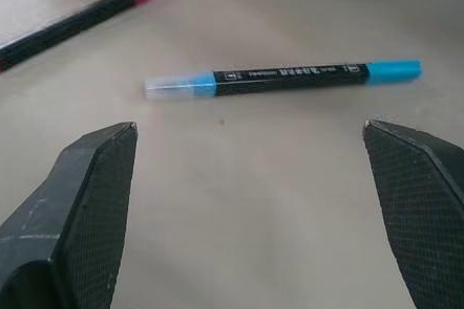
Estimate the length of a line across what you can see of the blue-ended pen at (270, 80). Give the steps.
True size ~ 14.1 cm
Edges: (145, 88), (421, 71)
Size in pixels = sqrt((421 - 145)**2 + (88 - 71)**2) = 277 px
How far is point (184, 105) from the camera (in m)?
0.190
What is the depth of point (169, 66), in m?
0.204
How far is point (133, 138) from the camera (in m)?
0.105
